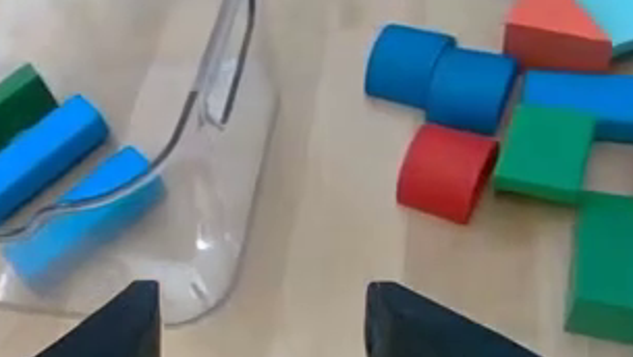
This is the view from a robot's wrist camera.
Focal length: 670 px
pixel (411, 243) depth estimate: 10.8 inches
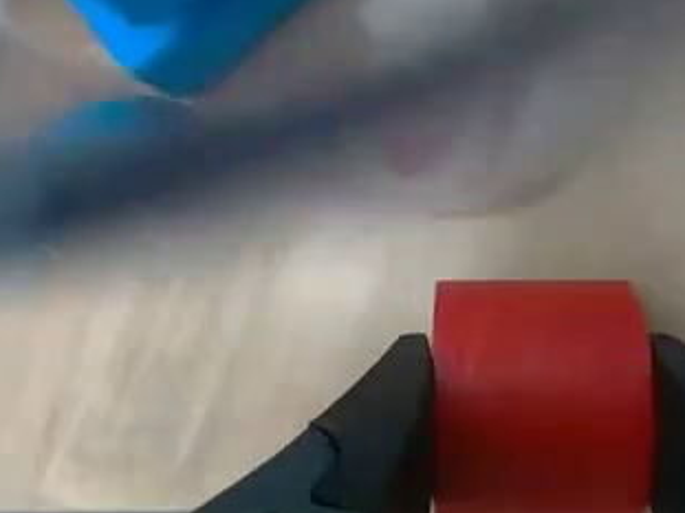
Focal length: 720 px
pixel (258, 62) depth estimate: 4.9 inches
